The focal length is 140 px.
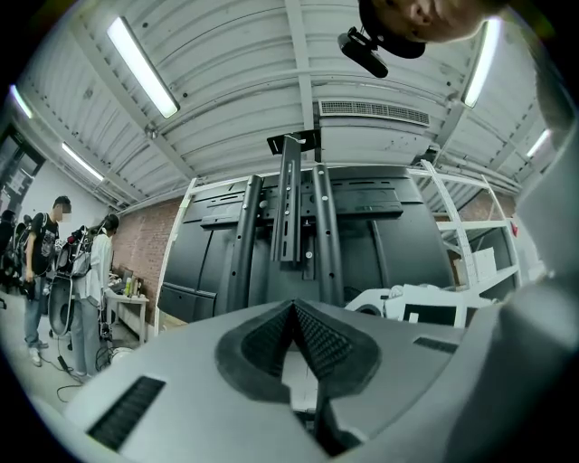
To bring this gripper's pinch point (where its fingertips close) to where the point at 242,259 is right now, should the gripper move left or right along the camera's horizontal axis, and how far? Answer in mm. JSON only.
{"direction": "left", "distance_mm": 118}

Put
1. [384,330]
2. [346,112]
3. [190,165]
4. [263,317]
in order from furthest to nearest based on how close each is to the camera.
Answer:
[190,165] > [346,112] > [263,317] > [384,330]

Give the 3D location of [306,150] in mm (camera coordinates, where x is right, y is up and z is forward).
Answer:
(81, 418, 627)

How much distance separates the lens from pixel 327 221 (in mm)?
296

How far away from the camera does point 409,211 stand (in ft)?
1.266

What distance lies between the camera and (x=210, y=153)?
167.5 cm

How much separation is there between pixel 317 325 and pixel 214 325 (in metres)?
0.063

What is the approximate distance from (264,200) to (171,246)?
855 millimetres

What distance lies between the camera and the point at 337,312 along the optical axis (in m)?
0.086

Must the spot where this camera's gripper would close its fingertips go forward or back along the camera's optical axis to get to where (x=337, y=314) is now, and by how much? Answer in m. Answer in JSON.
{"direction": "back", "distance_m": 0.028}

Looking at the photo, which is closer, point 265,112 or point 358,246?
point 358,246

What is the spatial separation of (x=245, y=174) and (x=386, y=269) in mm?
2019

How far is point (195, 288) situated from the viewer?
421mm

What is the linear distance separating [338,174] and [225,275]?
576mm

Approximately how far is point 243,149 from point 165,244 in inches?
71.94

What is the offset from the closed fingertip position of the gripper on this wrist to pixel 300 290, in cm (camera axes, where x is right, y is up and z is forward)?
(1.8, -9.1, 21.7)

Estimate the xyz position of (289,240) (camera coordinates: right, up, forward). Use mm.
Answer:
(-3, -17, 343)

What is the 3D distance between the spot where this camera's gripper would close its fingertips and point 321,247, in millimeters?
183

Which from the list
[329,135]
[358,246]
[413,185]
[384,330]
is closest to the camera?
[384,330]

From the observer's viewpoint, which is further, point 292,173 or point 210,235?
point 210,235

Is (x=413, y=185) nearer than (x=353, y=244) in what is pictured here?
No

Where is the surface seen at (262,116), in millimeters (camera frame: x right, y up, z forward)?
(-307, 1317, 1247)

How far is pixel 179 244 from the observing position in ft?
1.778

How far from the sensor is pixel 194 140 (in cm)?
145.1

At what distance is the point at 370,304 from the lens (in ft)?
0.567

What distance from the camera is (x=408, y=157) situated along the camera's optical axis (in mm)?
1249

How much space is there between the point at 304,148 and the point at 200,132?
1.696m
